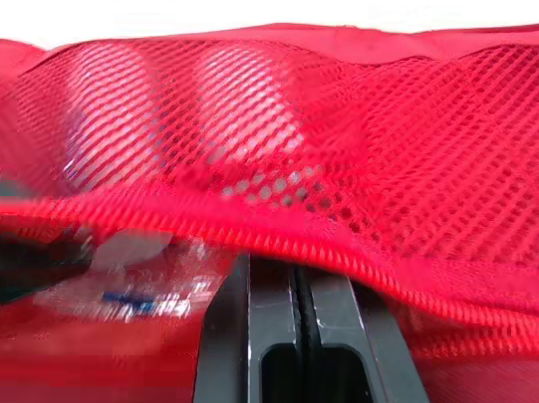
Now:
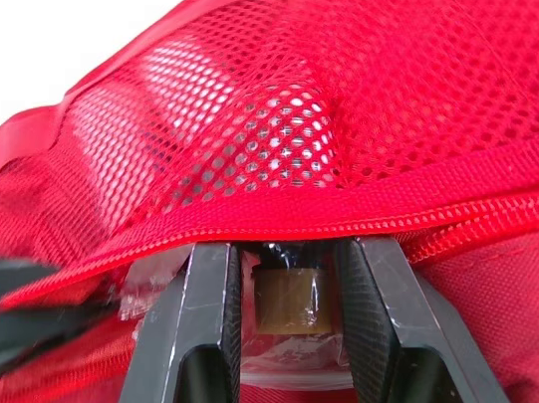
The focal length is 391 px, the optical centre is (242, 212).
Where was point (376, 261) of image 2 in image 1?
moved
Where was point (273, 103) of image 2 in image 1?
moved
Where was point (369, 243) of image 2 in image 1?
moved
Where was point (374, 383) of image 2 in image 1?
on the gripper
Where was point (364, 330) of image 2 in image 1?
on the gripper
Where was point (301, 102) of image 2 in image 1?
moved
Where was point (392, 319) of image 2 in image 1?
on the gripper
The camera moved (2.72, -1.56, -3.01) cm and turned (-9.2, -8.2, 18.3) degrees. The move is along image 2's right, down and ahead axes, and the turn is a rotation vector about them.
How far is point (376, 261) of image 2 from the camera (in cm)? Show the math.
Match in image 1: it moved, so can't triangulate
Estimated depth ≈ 6.9 cm
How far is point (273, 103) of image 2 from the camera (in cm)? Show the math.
Match in image 1: it moved, so can't triangulate
Estimated depth ≈ 10.3 cm
